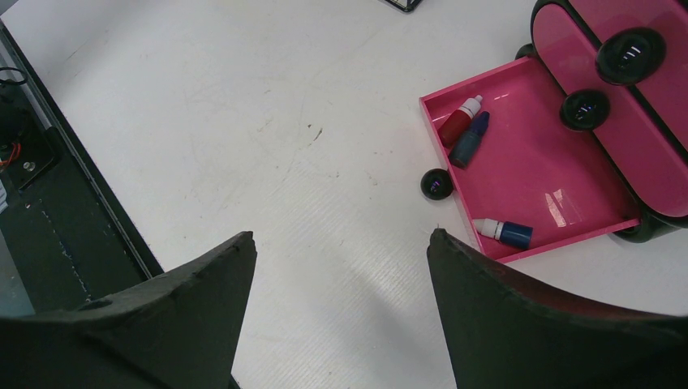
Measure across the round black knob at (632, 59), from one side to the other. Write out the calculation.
Real size ≈ 2.9 cm
Opposite edges: (619, 32), (642, 80)
Apparent size = √((642 − 619)² + (80 − 32)²) = 53 px
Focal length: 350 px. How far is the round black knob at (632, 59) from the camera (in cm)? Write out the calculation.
Distance = focal length × real size / apparent size = 350 × 2.9 / 53 = 19.2 cm
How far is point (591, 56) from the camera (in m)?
0.24
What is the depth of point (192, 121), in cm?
44.5
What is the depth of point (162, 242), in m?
0.40
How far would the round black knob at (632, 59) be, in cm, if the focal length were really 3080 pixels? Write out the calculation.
Distance = focal length × real size / apparent size = 3080 × 2.9 / 53 = 168.5 cm
